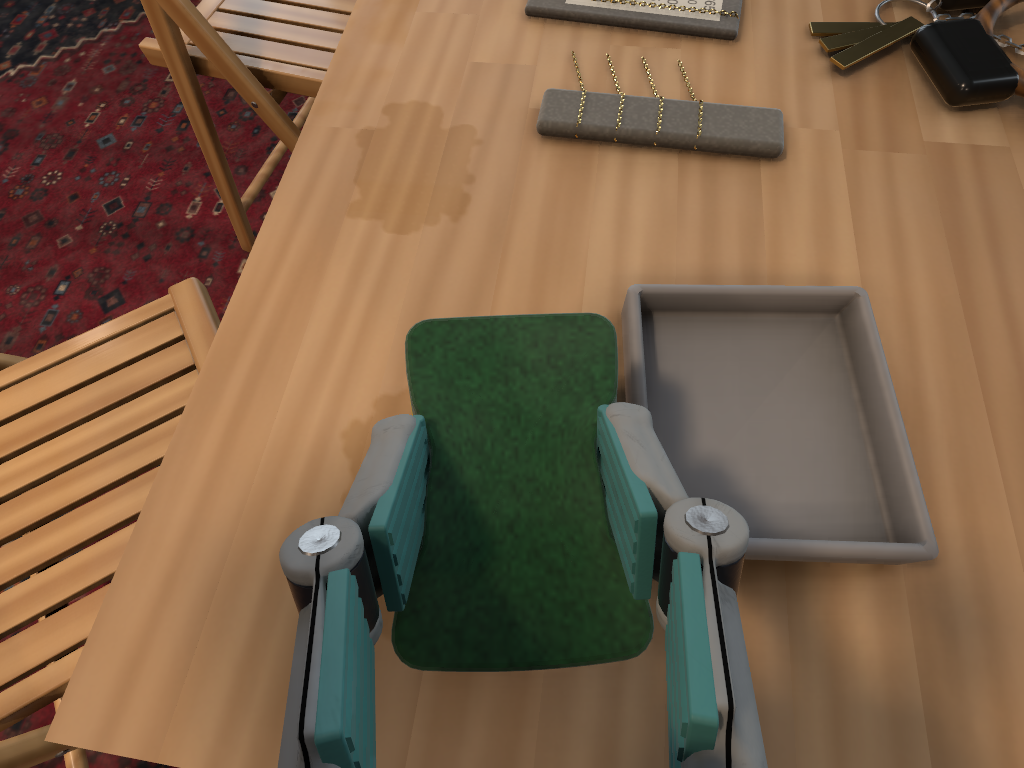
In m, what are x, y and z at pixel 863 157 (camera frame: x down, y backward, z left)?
(-0.113, -0.264, -0.176)

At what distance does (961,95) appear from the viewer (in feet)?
0.87

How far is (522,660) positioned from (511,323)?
9.1 centimetres

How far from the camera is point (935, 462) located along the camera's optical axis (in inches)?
7.89

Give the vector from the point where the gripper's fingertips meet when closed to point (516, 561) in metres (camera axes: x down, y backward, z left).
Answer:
(0.021, 0.003, -0.001)

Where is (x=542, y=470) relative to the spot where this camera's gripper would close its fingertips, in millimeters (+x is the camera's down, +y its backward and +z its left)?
(0, -6, -8)

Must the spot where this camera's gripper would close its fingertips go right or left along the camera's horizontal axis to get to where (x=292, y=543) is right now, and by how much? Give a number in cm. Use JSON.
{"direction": "left", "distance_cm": 4.1}

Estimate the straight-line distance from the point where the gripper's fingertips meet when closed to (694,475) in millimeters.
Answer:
93

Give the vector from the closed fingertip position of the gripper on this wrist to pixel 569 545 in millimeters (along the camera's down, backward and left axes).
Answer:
(17, 3, -14)

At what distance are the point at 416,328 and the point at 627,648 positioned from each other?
102 mm

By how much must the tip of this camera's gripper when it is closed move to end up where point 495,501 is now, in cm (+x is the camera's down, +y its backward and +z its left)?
(0.7, -0.3, 0.5)

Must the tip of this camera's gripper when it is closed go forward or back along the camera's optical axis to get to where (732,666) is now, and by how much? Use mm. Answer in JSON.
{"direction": "back", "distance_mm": 55}

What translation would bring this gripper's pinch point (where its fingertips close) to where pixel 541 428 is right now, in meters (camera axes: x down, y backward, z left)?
(-0.011, -0.011, -0.008)

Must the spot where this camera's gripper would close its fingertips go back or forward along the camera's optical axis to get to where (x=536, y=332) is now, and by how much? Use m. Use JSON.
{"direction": "forward", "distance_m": 0.024}

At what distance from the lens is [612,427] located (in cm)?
13.0

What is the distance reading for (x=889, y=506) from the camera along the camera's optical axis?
187 mm

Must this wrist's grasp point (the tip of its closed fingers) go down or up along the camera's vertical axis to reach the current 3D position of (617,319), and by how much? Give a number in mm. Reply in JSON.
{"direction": "up", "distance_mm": 52}

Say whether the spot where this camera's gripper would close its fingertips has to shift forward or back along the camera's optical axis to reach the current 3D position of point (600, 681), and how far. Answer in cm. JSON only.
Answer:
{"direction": "forward", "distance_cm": 4.1}

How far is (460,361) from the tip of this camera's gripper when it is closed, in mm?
39

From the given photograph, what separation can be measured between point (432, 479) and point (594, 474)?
0.138 ft
